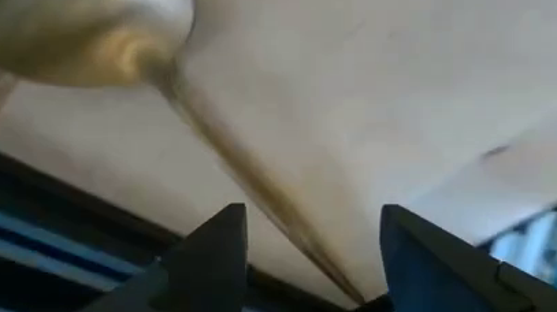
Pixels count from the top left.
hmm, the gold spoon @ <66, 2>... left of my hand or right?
My answer: left.

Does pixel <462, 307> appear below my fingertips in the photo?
Yes.

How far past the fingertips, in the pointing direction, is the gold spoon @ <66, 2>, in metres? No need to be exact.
0.02 m or so.

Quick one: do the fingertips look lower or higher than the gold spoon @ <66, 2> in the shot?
The fingertips are lower in the shot.

